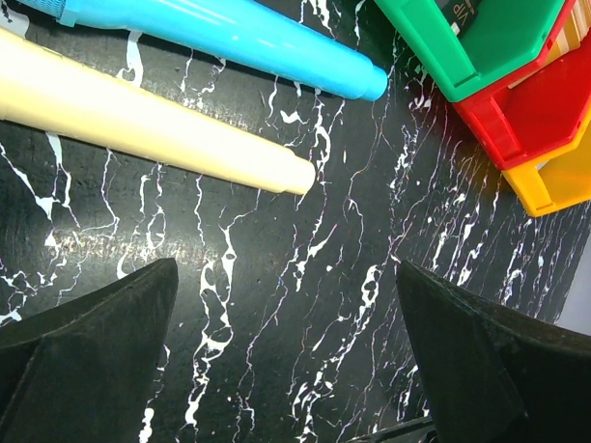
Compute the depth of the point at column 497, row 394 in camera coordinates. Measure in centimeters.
7.8 cm
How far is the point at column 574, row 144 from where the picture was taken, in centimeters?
36.3 cm
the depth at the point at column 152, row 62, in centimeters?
20.7 cm
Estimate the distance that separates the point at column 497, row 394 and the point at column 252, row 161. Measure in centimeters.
18.0 cm
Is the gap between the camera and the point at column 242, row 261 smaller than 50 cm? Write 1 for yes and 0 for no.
1
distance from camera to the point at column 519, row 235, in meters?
0.528 m
